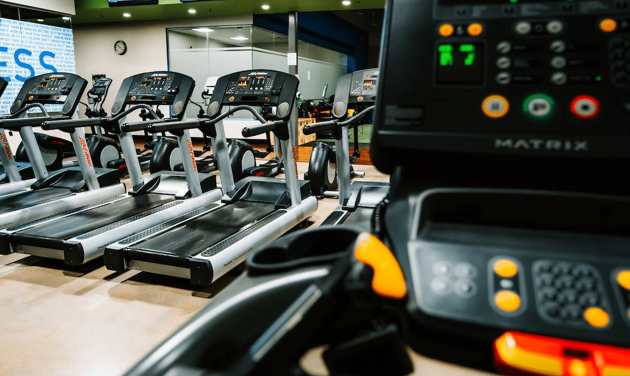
The estimated length of the treadmill console located at (256,91) is 71 centimeters.
Seen from the camera, the treadmill belt located at (88,221) lies at a depth of 475 centimeters.
From the viewpoint of this photo, the treadmill console located at (256,91) is 490 centimeters away.
